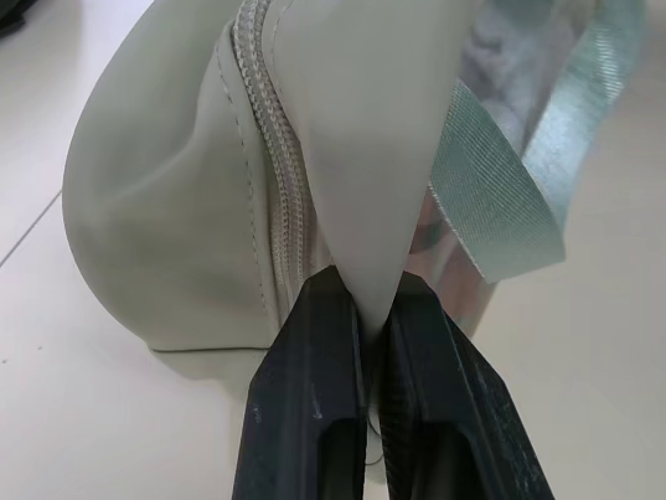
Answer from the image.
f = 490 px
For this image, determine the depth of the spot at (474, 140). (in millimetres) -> 94 millimetres
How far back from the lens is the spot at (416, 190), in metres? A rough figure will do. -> 0.07 metres
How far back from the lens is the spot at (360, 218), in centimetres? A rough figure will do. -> 7 centimetres
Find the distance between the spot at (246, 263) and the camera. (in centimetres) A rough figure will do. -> 11 centimetres
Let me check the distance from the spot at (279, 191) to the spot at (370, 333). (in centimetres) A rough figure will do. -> 3 centimetres
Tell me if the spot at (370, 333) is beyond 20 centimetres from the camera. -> no
